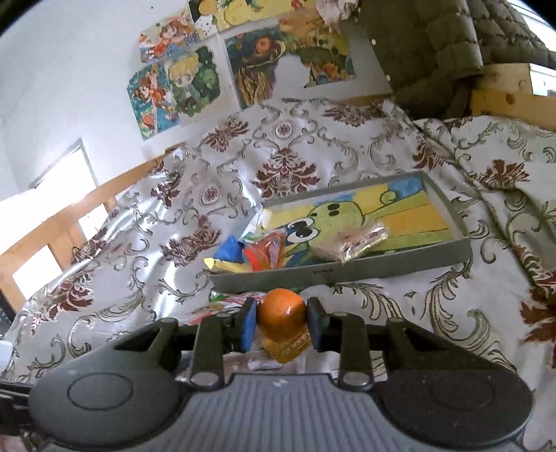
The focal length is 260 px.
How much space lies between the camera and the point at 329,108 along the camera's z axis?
697 mm

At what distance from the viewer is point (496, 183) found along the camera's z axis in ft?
0.955

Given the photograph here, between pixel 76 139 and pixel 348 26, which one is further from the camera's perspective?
pixel 76 139

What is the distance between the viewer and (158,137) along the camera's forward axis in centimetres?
111.3

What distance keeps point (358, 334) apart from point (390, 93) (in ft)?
3.808

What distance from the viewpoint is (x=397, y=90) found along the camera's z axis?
2.220ft

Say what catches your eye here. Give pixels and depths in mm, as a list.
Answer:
- orange ball (280, 311): 124 mm
- tray (347, 274): 286 mm

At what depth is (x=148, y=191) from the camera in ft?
2.296

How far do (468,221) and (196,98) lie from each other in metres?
1.154

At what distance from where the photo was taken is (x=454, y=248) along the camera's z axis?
0.788ft

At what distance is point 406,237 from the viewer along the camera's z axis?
329mm

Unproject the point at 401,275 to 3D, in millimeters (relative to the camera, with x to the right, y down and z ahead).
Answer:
(137, 39, 269)

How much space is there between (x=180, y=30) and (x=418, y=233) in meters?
1.277

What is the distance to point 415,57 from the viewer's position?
20.85 inches

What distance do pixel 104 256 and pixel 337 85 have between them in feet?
3.431

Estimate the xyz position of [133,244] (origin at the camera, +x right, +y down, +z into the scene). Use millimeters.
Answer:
(-289, 5, 448)

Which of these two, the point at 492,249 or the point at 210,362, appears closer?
the point at 210,362

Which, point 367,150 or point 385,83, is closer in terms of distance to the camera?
point 367,150
